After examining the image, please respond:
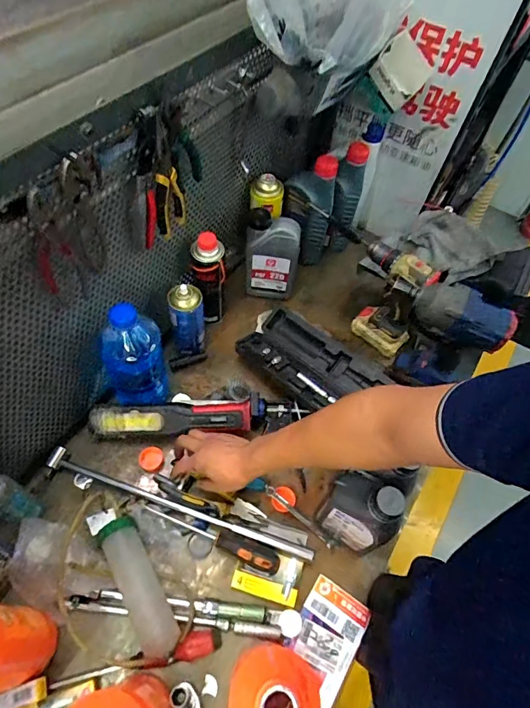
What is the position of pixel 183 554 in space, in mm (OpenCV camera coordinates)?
(-133, 324, 679)

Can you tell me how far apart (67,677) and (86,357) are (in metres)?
0.467

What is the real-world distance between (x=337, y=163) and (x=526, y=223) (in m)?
2.049

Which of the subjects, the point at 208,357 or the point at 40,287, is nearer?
the point at 40,287

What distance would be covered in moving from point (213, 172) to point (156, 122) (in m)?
0.203

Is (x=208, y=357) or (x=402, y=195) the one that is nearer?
(x=208, y=357)

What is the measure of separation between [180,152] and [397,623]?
0.683 m

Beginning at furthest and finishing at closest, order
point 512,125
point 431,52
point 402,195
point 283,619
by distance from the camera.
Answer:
1. point 512,125
2. point 402,195
3. point 431,52
4. point 283,619

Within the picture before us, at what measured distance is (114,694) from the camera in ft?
1.375

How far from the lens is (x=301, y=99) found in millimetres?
729

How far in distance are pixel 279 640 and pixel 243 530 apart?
6.46 inches

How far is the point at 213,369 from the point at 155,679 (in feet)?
1.705

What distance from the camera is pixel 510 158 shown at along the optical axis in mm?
1935

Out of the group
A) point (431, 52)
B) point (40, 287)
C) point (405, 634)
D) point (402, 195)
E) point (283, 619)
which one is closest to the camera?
point (405, 634)

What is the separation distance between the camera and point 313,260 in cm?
102.2

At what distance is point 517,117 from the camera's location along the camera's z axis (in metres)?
1.717

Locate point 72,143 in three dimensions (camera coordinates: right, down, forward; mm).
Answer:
(-219, -239, 476)

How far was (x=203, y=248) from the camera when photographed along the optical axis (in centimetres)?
78.1

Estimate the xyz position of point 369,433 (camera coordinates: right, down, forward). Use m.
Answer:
(0.113, 0.086, 0.450)

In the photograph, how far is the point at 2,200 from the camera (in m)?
0.451

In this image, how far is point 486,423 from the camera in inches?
12.94

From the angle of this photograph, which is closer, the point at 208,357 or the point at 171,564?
the point at 171,564

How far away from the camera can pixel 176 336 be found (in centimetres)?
85.1
